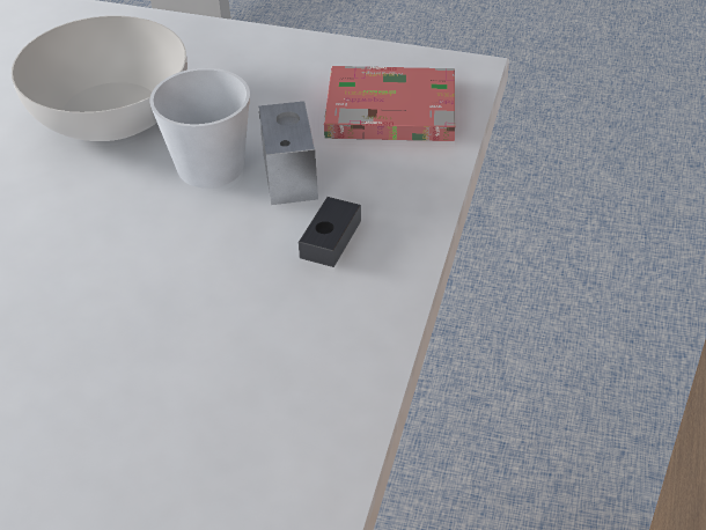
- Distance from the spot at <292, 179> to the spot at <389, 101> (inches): 6
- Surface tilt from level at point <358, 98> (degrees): 0
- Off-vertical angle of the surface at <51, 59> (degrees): 23
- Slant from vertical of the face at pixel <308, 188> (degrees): 0
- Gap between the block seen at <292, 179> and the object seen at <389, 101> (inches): 1
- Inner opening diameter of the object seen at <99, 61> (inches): 6
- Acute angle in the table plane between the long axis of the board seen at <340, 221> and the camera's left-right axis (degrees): 68
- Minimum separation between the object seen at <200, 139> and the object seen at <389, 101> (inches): 3
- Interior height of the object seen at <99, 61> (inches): 2
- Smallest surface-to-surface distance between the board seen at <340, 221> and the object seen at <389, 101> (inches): 4
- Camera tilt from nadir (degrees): 45
